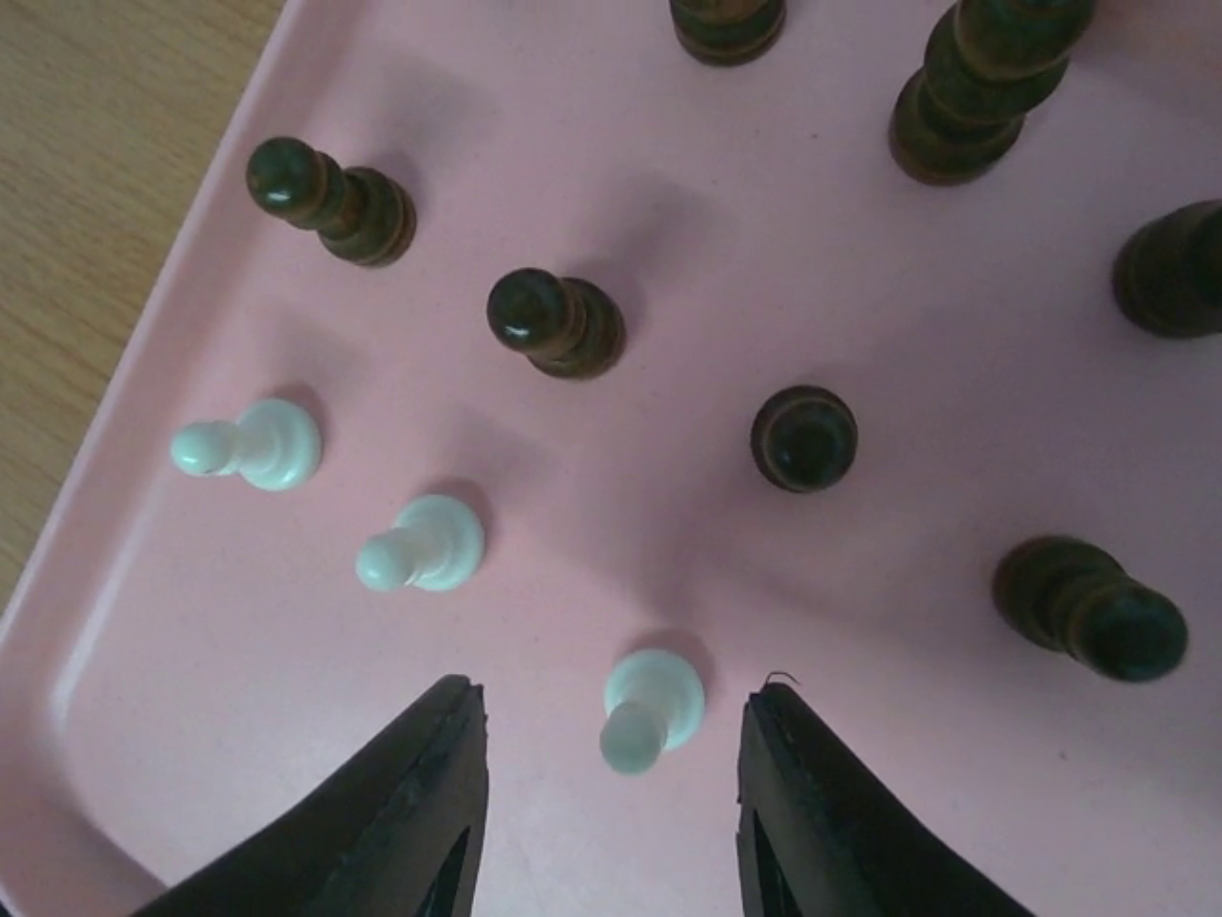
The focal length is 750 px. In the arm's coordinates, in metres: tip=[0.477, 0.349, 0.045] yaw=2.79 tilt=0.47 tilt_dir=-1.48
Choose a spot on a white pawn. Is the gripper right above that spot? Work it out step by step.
White pawn: pixel (644, 703)
Where the gripper would land: (631, 702)
Offset right in the picture ≈ 0.000 m
Offset up in the picture ≈ -0.003 m
Picture right, in the arm's axes = (cos(yaw), sin(yaw)) = (cos(2.79), sin(2.79)) = (-0.939, 0.344)
Picture up, in the arm's axes = (-sin(yaw), cos(yaw)) = (-0.344, -0.939)
Move = offset right · picture right + offset up · picture up = 0.000 · (-0.939, 0.344) + (-0.003) · (-0.344, -0.939) = (0.001, 0.003) m
New position = tip + move = (0.477, 0.349) + (0.001, 0.003) = (0.478, 0.352) m
Length of the move = √(0.001² + 0.003²) = 0.003 m
Lined up (within 0.02 m)? 0.003 < 0.02, so yes
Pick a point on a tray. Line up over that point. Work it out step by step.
Tray: pixel (115, 631)
Where the gripper would land: (631, 702)
Offset right in the picture ≈ -0.104 m
Offset up in the picture ≈ -0.002 m
Picture right, in the arm's axes = (cos(yaw), sin(yaw)) = (cos(2.79), sin(2.79)) = (-0.939, 0.344)
Picture up, in the arm's axes = (-sin(yaw), cos(yaw)) = (-0.344, -0.939)
Move = offset right · picture right + offset up · picture up = -0.104 · (-0.939, 0.344) + (-0.002) · (-0.344, -0.939) = (0.098, -0.034) m
New position = tip + move = (0.477, 0.349) + (0.098, -0.034) = (0.575, 0.315) m
Length of the move = √(0.098² + (-0.034)²) = 0.104 m
Lined up before moving (within 0.02 m)? 0.104 ≥ 0.02, so no
